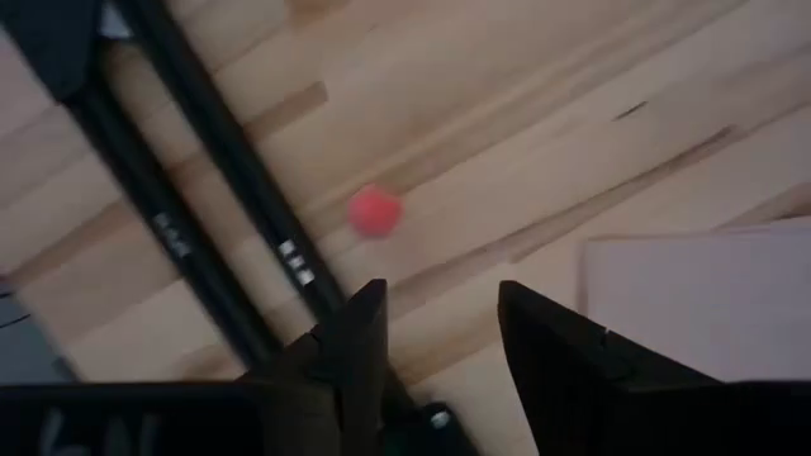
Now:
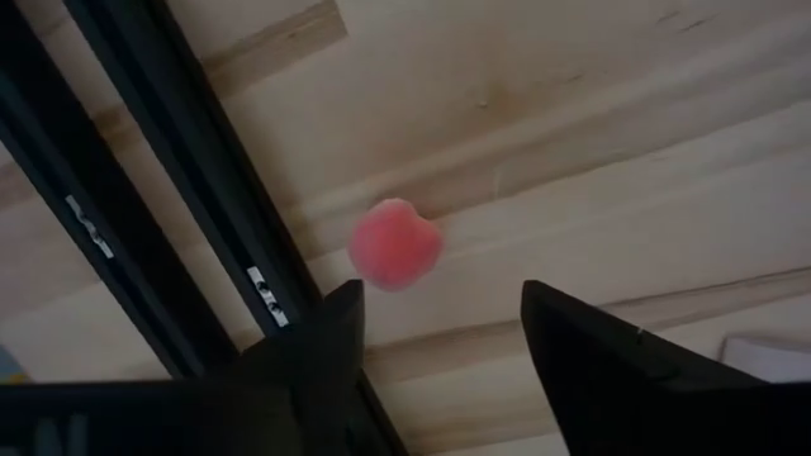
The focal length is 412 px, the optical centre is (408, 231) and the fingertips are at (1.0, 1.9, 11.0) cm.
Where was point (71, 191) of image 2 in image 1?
[163, 210]
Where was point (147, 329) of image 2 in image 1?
[212, 305]
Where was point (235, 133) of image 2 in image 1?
[265, 163]
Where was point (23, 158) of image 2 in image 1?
[125, 195]
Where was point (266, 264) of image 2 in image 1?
[295, 239]
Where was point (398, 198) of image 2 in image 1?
[371, 184]
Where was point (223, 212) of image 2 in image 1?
[266, 209]
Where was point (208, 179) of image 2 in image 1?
[257, 189]
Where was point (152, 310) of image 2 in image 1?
[215, 291]
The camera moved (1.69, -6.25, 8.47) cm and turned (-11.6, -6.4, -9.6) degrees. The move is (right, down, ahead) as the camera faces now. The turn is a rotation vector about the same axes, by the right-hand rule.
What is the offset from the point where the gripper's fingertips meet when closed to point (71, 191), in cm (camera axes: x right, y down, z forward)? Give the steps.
Match in image 1: (163, 210)
Lens distortion: small
With the camera's turn undone = (163, 210) rotated by (11.6, 6.4, 9.6) degrees = (227, 92)
Parallax in x = 227 - 71 = 156 px
Pixels from centre = 227 - 408 = -181 px
Depth = (focal length * move right - pixels from centre * move ahead) / parallax = (412 * 1.69 - (-181) * 8.47) / 156 = (696.28 - (-1533.07)) / 156 = 2229.35 / 156 = 14.3 cm
Right of the camera ≈ -11.9 cm
Down from the camera ≈ -1.4 cm
From the fingertips = (right, down, depth) - fingertips = (-11.9, -1.4, 14.3) - (1.0, 1.9, 11.0) = (-12.9, -3.3, 3.3) cm
Would the fingertips close on that exact spot? no
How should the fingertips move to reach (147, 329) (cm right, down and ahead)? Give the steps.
Match in image 1: (212, 305)
Lens distortion: small
With the camera's turn undone = (212, 305) rotated by (11.6, 6.4, 9.6) degrees = (265, 192)
Parallax in y = 192 - 329 = -137 px
Pixels from centre = 192 - 231 = -39 px
Depth = (focal length * move down - pixels from centre * move ahead) / parallax = (412 * (-6.25) - (-39) * 8.47) / (-137) = (-2575 - (-330.33)) / (-137) = -2244.67 / (-137) = 16.4 cm
Right of the camera = (x - centre x) * depth / focal length = (147 - 408) * 16.4 / 412 = -10.4 cm
Down from the camera = (y - centre y) * depth / focal length = (329 - 231) * 16.4 / 412 = 3.9 cm
From the fingertips = (right, down, depth) - fingertips = (-10.4, 3.9, 16.4) - (1.0, 1.9, 11.0) = (-11.4, 2.0, 5.4) cm
Would the fingertips close on that exact spot? no
